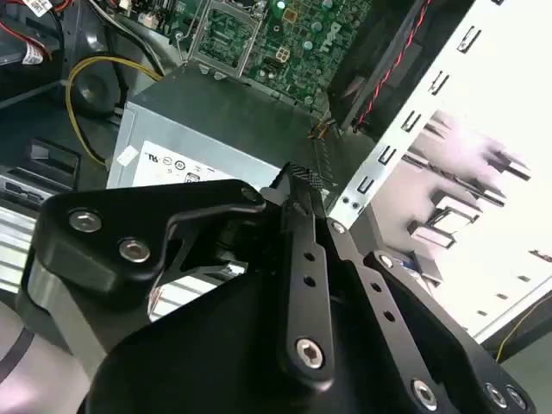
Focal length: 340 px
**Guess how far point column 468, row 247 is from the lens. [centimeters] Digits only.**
44.1

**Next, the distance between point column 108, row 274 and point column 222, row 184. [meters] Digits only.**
0.054

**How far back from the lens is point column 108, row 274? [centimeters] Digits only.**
6.8

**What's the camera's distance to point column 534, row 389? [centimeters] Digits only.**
171.1

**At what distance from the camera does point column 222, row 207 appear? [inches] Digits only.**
4.1

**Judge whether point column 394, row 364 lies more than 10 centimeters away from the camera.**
No.

